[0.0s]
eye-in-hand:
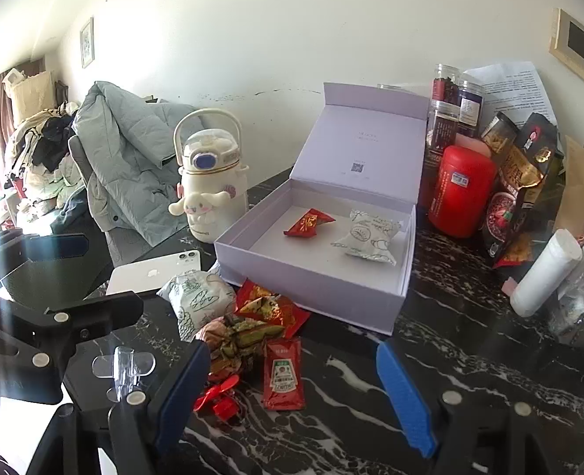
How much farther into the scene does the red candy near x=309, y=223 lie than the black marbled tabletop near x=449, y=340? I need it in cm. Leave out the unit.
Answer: 14.3
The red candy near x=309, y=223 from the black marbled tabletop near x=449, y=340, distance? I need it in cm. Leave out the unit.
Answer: 25.2
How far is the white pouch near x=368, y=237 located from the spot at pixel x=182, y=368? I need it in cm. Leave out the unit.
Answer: 30.7
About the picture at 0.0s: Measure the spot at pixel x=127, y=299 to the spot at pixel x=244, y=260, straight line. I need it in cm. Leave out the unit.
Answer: 19.1
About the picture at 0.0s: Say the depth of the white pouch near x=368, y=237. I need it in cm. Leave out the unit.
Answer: 35.2
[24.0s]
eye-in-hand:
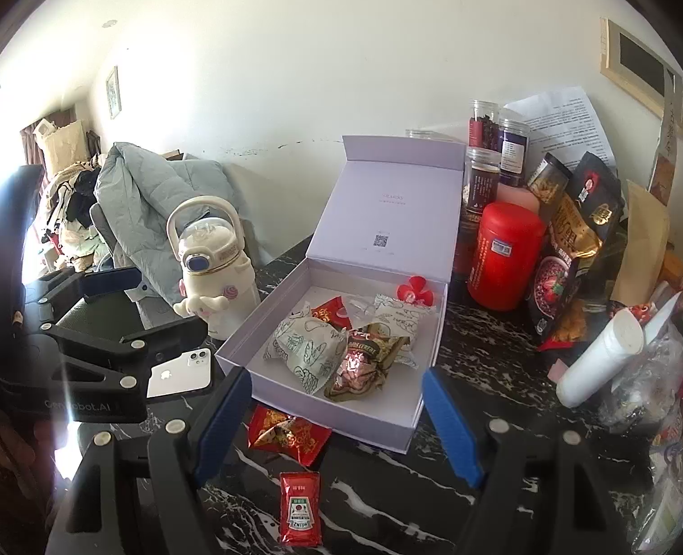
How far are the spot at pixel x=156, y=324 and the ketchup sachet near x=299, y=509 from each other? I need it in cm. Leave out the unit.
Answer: 78.1
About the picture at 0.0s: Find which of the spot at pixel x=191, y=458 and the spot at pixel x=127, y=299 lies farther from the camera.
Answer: spot at pixel x=191, y=458
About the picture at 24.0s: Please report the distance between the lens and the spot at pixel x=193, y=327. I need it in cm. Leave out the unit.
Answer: 13.6
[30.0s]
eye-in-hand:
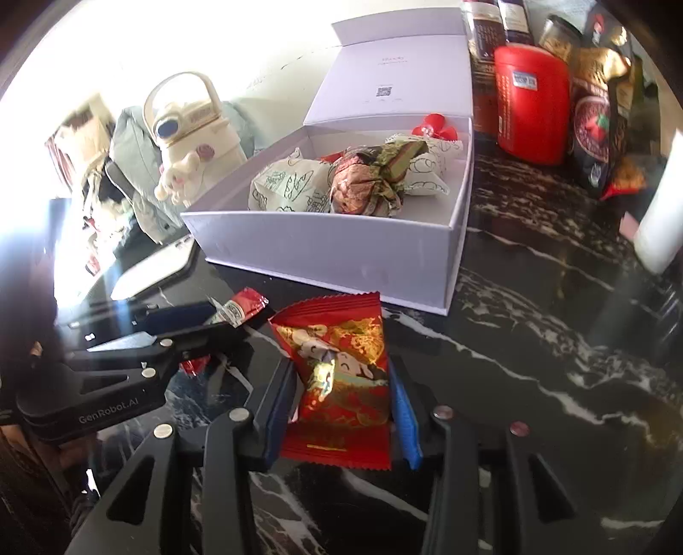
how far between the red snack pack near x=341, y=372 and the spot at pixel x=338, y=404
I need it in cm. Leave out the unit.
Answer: 1.4
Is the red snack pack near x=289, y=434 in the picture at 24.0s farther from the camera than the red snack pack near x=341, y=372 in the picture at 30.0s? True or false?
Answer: true
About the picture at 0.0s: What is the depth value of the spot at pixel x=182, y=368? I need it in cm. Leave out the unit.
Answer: 8.4
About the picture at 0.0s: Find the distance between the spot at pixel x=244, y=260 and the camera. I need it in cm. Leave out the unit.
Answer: 30.3
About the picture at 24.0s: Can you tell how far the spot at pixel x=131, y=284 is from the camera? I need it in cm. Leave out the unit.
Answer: 18.2
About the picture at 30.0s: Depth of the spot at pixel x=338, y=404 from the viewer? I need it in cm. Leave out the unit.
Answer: 10.0
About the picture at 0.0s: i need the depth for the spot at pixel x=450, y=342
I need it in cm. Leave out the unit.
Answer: 25.4
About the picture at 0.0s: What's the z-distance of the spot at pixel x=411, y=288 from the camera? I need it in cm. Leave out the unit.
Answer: 33.0
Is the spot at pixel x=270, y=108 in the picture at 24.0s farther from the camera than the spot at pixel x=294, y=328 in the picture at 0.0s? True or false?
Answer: true
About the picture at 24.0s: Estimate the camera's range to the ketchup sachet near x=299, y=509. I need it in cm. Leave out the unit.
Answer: 18.1
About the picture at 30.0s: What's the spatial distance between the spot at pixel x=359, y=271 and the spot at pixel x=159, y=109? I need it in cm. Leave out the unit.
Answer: 29.4
